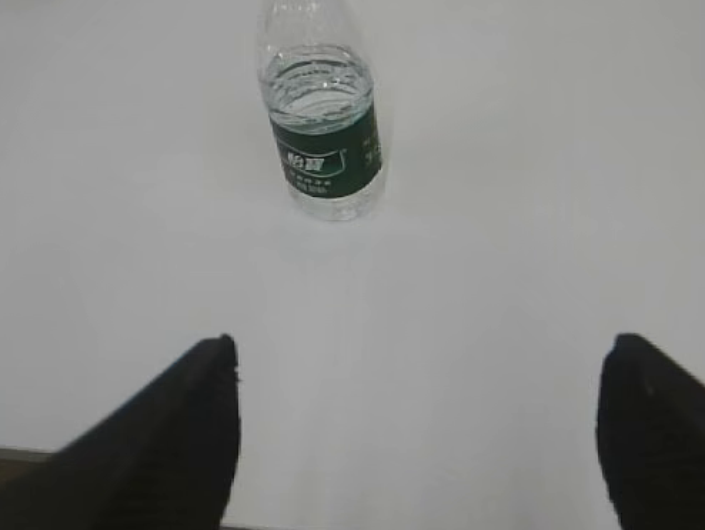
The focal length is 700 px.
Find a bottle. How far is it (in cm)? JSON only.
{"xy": [313, 70], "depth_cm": 34.9}
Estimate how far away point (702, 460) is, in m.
0.083
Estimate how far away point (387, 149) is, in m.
0.460
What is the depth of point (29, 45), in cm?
52.1
